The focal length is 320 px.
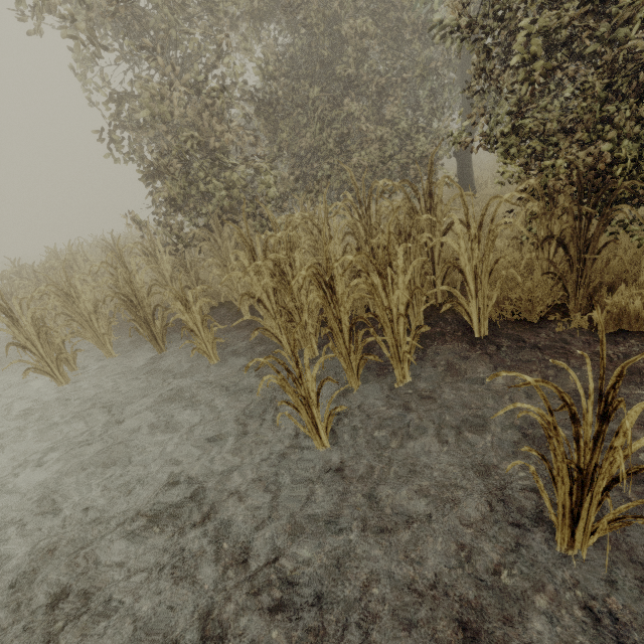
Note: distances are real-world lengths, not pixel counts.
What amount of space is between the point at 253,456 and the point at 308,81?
766cm

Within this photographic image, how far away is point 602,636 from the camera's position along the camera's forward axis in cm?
146

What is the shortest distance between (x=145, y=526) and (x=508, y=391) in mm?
3259

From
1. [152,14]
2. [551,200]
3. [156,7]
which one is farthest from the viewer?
[152,14]

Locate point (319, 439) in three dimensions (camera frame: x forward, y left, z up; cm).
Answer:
(275, 2, -100)

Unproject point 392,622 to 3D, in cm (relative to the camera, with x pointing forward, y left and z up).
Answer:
(169, -37, -158)

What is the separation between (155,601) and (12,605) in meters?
1.17

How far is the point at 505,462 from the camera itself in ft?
7.52

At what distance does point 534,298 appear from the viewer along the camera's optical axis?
3.50m

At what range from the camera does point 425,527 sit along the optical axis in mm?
2055

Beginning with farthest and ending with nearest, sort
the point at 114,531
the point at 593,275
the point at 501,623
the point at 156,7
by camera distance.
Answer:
the point at 156,7, the point at 593,275, the point at 114,531, the point at 501,623

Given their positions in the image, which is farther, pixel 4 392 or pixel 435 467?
pixel 4 392

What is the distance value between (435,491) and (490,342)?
1937 millimetres

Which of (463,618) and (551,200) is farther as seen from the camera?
(551,200)

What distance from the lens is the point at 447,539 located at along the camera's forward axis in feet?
6.45

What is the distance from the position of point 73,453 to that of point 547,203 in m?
6.12

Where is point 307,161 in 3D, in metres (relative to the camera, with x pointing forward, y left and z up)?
(8.57, 0.39, 4.27)

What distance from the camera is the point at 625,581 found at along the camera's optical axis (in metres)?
1.60

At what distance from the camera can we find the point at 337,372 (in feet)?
12.5

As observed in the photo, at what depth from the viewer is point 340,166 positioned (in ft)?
25.2

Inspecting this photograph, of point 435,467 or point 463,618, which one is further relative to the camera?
point 435,467

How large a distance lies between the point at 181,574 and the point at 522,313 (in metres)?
3.99

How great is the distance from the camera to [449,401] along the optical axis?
9.66 ft
